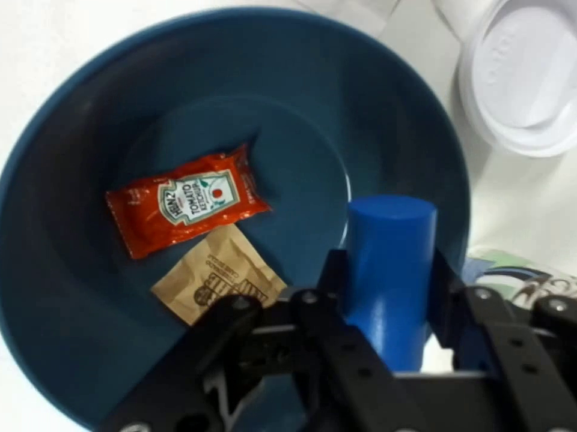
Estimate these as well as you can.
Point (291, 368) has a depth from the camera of 12 cm.
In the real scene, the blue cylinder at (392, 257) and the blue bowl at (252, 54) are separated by 10 cm, point to point.
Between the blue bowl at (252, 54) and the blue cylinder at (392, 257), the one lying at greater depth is the blue bowl.
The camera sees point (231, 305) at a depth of 12 cm.
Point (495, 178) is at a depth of 26 cm.
